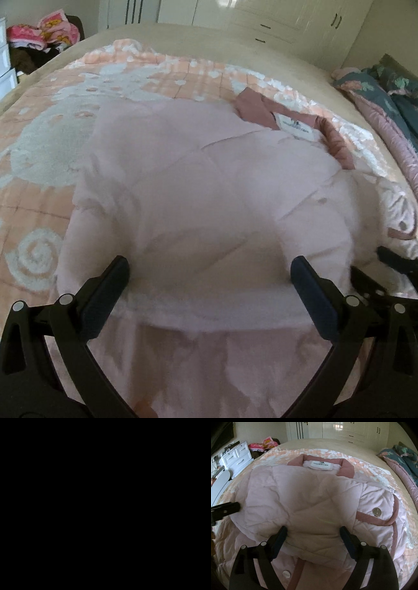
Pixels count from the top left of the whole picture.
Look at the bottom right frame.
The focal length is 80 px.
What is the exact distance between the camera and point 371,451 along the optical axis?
2.388ft

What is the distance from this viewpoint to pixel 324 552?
0.301 feet

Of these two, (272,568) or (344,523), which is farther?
(344,523)

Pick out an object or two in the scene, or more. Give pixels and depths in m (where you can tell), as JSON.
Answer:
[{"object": "white dresser", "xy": [235, 458]}, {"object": "metal snap", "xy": [377, 511], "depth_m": 0.108}, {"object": "pale pink quilted jacket", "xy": [314, 494], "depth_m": 0.125}]

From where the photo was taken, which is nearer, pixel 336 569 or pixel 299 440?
pixel 336 569

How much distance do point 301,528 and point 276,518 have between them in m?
0.041

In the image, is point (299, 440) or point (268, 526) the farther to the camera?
point (299, 440)

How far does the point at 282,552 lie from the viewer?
0.107 meters

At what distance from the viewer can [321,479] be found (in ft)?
0.448

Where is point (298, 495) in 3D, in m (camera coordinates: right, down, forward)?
(-0.024, -0.017, 0.123)

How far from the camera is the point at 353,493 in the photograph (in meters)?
0.129

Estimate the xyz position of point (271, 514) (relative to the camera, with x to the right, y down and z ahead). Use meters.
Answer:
(-0.065, 0.011, 0.110)

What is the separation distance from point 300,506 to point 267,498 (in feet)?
0.200

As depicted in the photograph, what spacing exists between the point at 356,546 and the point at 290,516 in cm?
9.3

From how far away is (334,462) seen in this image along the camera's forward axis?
265mm

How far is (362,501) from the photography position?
0.122 m

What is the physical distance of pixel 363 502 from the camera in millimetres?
120

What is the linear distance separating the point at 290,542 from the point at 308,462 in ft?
0.892
